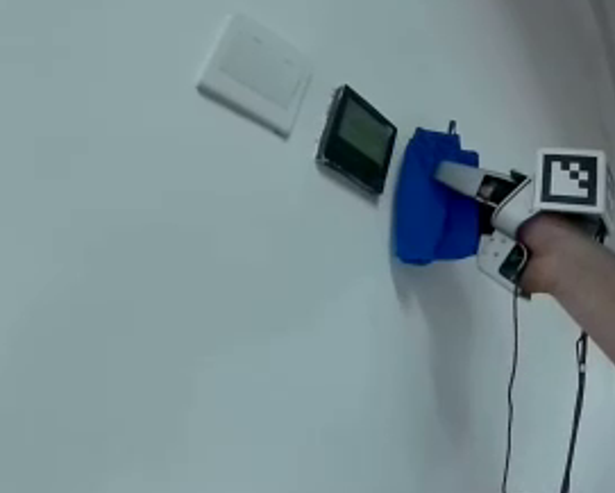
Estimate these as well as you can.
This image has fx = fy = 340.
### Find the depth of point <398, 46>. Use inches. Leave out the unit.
16.4

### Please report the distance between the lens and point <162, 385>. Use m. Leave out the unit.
0.239

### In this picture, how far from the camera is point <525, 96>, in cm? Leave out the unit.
65.8

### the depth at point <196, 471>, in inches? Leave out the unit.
9.4

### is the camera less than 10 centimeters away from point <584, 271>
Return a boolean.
false

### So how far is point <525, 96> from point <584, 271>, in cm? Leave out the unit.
59.0

